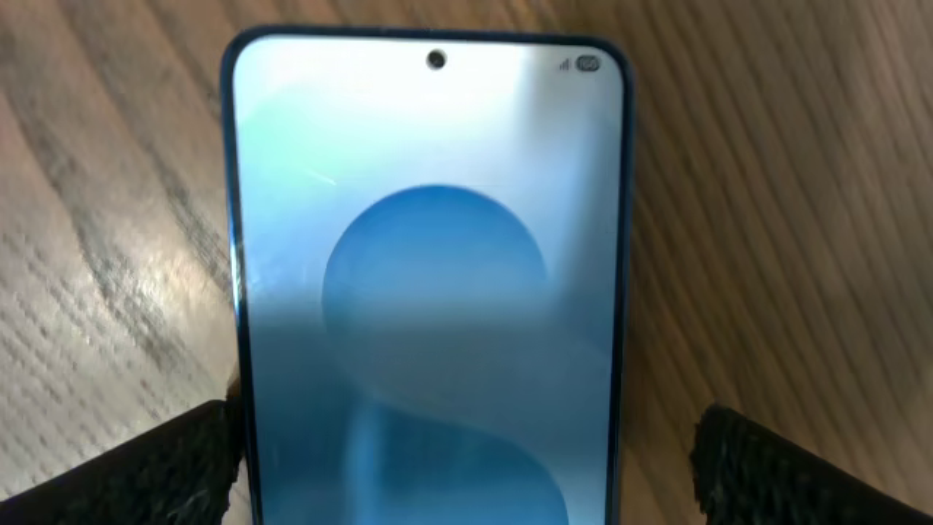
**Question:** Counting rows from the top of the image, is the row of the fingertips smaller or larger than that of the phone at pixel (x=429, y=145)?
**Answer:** larger

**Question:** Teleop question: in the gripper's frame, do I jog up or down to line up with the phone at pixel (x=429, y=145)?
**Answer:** up

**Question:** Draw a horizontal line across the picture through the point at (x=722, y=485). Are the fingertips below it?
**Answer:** no

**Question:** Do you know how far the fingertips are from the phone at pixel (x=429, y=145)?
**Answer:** 0.056 meters

